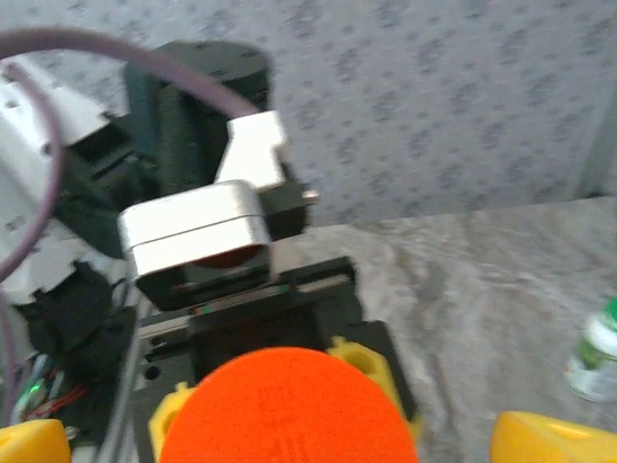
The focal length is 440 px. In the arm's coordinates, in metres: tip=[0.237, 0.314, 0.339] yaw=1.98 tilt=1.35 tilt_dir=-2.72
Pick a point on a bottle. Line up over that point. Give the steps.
Bottle: at (600, 368)
Where the gripper would land: (280, 437)
Gap right in the image ≈ 0.285 m
Gap up in the image ≈ 0.208 m
Image right, in the arm's axes = (cos(yaw), sin(yaw)) = (cos(1.98), sin(1.98)) = (-0.398, 0.917)
Image up, in the arm's axes = (-sin(yaw), cos(yaw)) = (-0.917, -0.398)
Move = gap right × image right + gap up × image up = 0.285 × (-0.398, 0.917) + 0.208 × (-0.917, -0.398) = (-0.304, 0.179) m
Goal = tip + move = (0.237, 0.314) + (-0.304, 0.179) = (-0.067, 0.493) m
Length of the move = √((-0.304)² + 0.179²) = 0.353 m
Lined up to begin with (within 0.02 m)? 0.353 ≥ 0.02, so no
